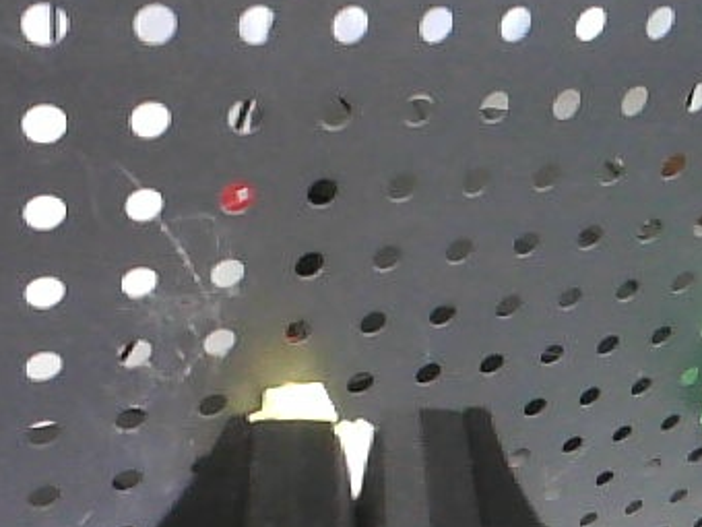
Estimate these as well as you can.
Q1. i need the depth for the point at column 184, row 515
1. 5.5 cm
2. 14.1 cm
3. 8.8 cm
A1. 3

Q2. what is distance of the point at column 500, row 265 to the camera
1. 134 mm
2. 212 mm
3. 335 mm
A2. 2

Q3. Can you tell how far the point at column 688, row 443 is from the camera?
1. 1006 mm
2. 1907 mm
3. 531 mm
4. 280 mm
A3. 4

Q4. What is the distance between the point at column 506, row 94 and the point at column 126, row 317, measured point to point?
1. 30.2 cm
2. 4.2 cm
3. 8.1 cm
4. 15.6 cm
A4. 3

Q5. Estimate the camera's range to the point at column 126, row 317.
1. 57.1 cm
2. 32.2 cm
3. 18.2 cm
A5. 3

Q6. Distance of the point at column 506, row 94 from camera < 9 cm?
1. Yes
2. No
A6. 2

